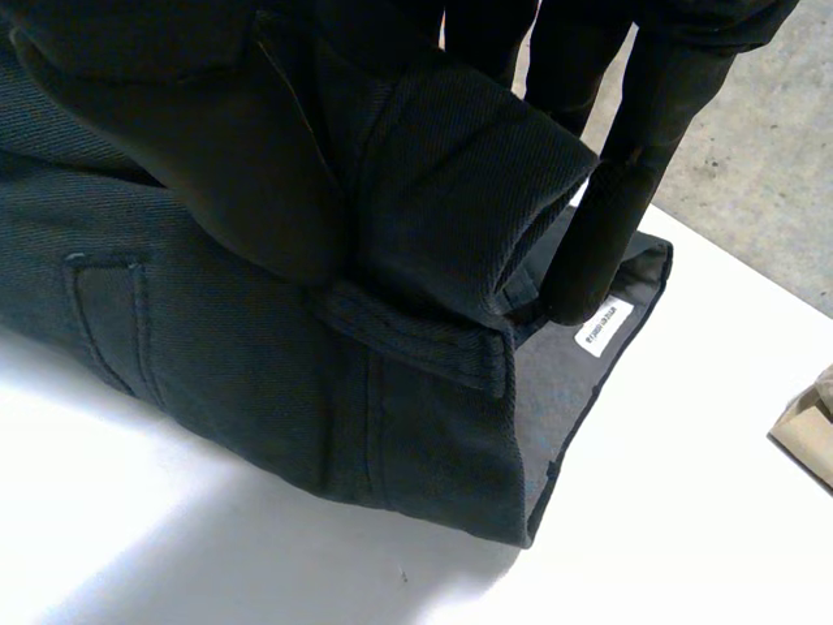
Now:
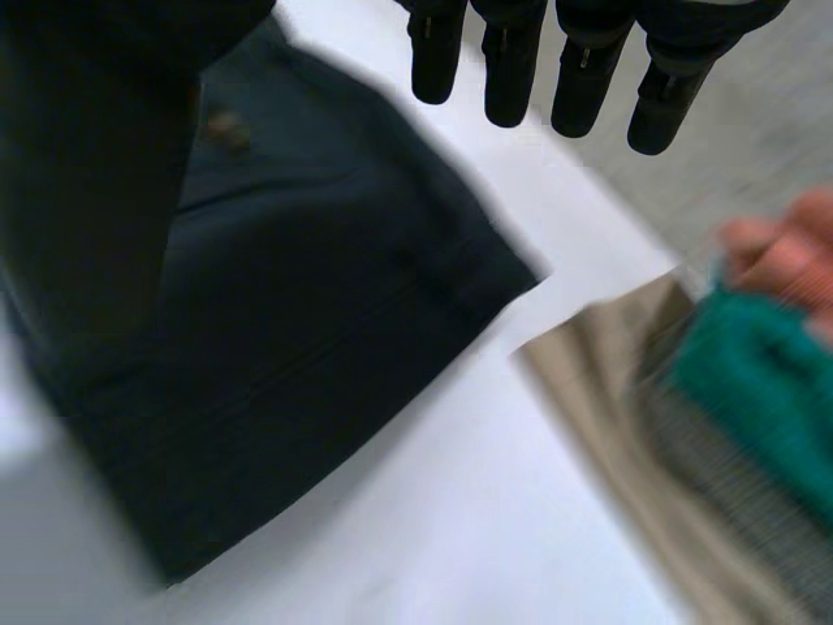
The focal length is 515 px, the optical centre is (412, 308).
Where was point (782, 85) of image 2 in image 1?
out of view
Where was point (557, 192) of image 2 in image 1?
[714, 257]
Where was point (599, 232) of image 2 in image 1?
[768, 290]
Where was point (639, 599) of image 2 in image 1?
out of view
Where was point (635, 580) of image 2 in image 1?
out of view
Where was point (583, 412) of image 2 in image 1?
out of view
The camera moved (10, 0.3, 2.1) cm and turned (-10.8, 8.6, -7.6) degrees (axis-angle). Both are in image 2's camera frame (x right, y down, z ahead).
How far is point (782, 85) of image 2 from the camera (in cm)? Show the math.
In image 1: out of view, so can't triangulate
Depth ≈ 51.3 cm
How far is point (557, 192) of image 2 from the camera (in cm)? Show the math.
In image 1: (714, 257)
Lens distortion: small
Without the rotation = (714, 257) rotated by (10.8, -8.6, 7.6) degrees = (635, 198)
Shift in x = 635 − 557 = 78 px
Pixels from centre = 635 − 412 = 223 px
Depth = (focal length × move right − pixels from centre × move ahead) / shift = (515 × 10 − 223 × 2.1) / 78 = (5150 − 468.3) / 78 = 4681.7 / 78 = 60.0 cm
